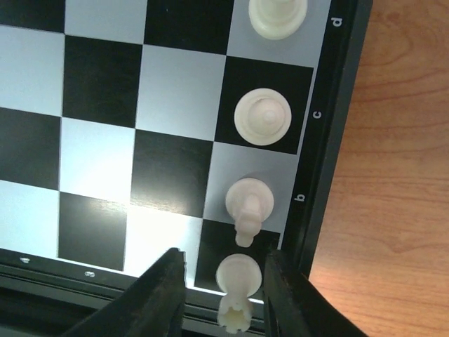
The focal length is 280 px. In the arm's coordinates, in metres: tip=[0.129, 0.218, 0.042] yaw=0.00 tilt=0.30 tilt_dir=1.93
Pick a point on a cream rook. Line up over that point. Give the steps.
Cream rook: at (237, 277)
Spot straight below the gripper: (232, 243)
Error right in the picture ≈ 0.003 m
Error up in the picture ≈ -0.010 m
Picture right, in the arm's axes = (cos(yaw), sin(yaw)) = (cos(0.00), sin(0.00)) = (1.000, 0.000)
Picture up, in the arm's axes = (-sin(yaw), cos(yaw)) = (0.000, 1.000)
Move = error right × picture right + error up × picture up = 0.003 × (1.000, 0.000) + (-0.010) × (0.000, 1.000) = (0.003, -0.010) m
New position = tip + move = (0.129, 0.218) + (0.003, -0.010) = (0.132, 0.208) m
Length of the move = √(0.003² + (-0.010)²) = 0.010 m
Lined up already (within 0.02 m)? 0.010 < 0.02, so yes
